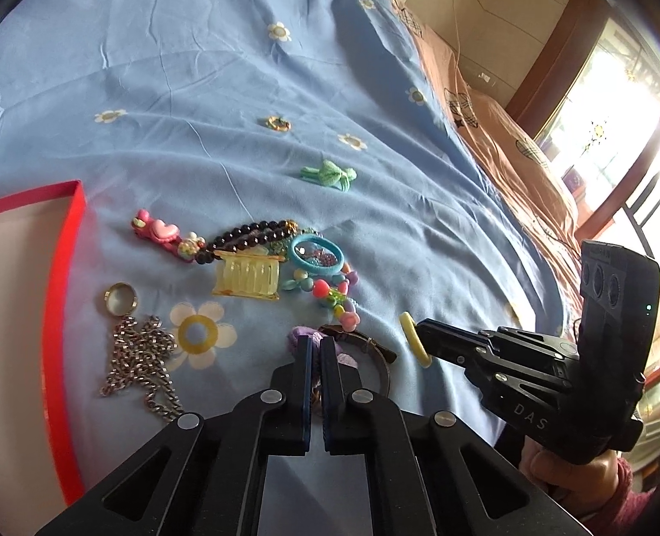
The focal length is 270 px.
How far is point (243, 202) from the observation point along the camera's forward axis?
20.8 centimetres

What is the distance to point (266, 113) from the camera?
321 mm

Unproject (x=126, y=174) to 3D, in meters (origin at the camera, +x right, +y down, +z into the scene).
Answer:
(-0.174, -0.083, 0.172)

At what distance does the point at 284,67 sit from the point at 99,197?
391 mm

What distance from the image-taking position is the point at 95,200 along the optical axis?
15.5 centimetres

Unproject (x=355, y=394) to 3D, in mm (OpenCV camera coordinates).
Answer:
(9, 41, 80)

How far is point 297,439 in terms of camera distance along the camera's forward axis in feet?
0.21

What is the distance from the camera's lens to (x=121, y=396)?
100mm

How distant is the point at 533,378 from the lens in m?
0.10

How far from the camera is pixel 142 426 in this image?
9.5cm

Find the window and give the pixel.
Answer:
(621, 99)

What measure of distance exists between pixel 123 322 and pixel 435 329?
195 millimetres

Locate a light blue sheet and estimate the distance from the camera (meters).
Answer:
(195, 99), 0.276 meters

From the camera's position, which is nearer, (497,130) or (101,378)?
(101,378)

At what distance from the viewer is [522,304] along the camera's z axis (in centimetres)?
28.0

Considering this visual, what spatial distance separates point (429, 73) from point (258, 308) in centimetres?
77.6

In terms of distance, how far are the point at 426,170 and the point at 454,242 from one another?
242 mm

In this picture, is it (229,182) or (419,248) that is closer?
(229,182)

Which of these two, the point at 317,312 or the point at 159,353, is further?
the point at 317,312
